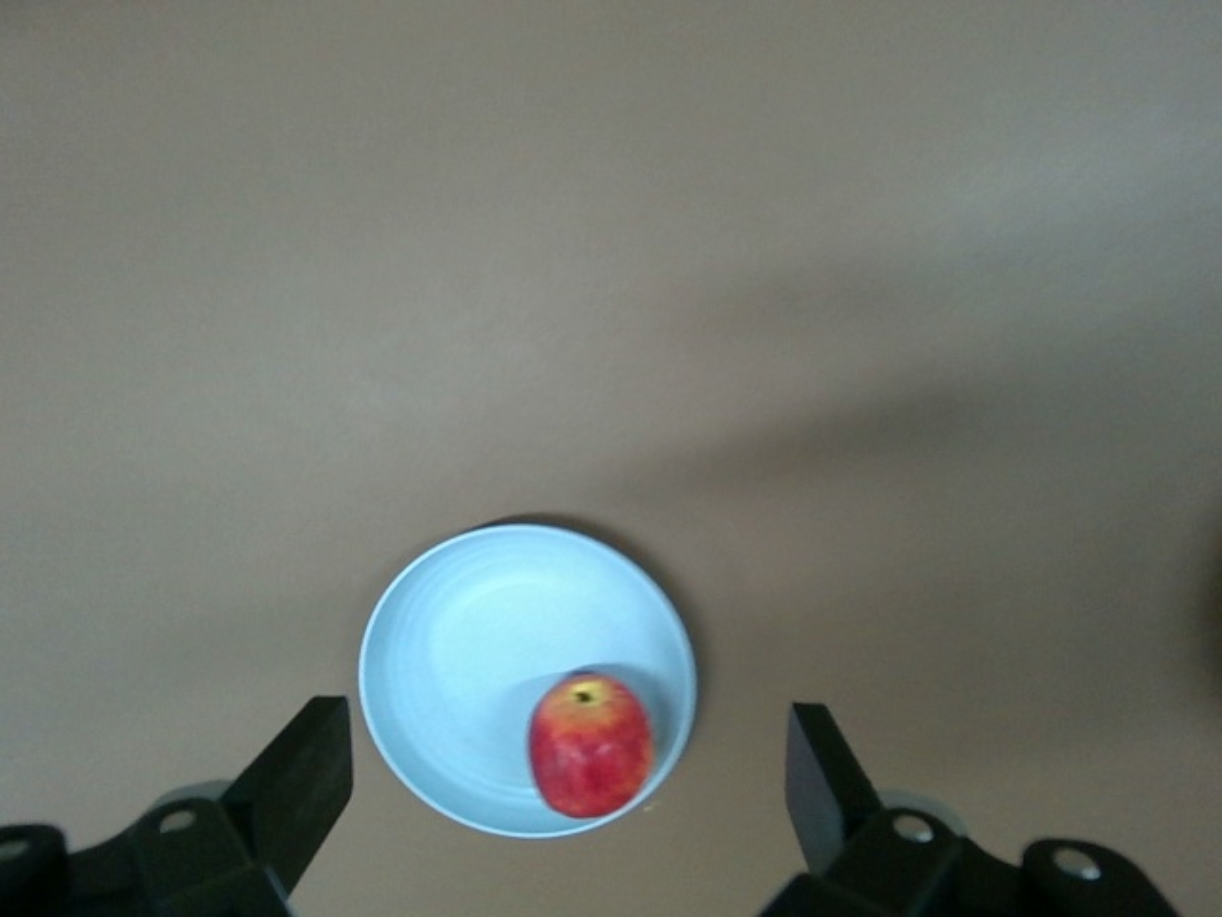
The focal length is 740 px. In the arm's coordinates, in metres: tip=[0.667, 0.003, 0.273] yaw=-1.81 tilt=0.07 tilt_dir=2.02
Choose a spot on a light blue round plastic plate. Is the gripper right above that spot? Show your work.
Light blue round plastic plate: at (506, 610)
Going straight down, the gripper lands at: (626, 509)
Gap right in the image ≈ -0.072 m
Gap up in the image ≈ -0.062 m
Image right, in the arm's axes = (cos(yaw), sin(yaw)) = (cos(-1.81), sin(-1.81)) = (-0.237, -0.972)
Image up, in the arm's axes = (-sin(yaw), cos(yaw)) = (0.972, -0.237)
Move = gap right × image right + gap up × image up = -0.072 × (-0.237, -0.972) + (-0.062) × (0.972, -0.237) = (-0.043, 0.085) m
New position = tip + move = (0.667, 0.003) + (-0.043, 0.085) = (0.624, 0.088) m
Distance to move = √((-0.043)² + 0.085²) = 0.095 m
Lined up (within 0.02 m)? 0.095 ≥ 0.02, so no
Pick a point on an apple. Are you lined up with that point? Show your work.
Apple: at (592, 740)
Going straight down, the gripper lands at: (626, 509)
Gap right in the image ≈ -0.017 m
Gap up in the image ≈ -0.115 m
Image right, in the arm's axes = (cos(yaw), sin(yaw)) = (cos(-1.81), sin(-1.81)) = (-0.237, -0.972)
Image up, in the arm's axes = (-sin(yaw), cos(yaw)) = (0.972, -0.237)
Move = gap right × image right + gap up × image up = -0.017 × (-0.237, -0.972) + (-0.115) × (0.972, -0.237) = (-0.108, 0.044) m
New position = tip + move = (0.667, 0.003) + (-0.108, 0.044) = (0.559, 0.047) m
Distance to move = √((-0.108)² + 0.044²) = 0.117 m
Lined up (within 0.02 m)? 0.117 ≥ 0.02, so no
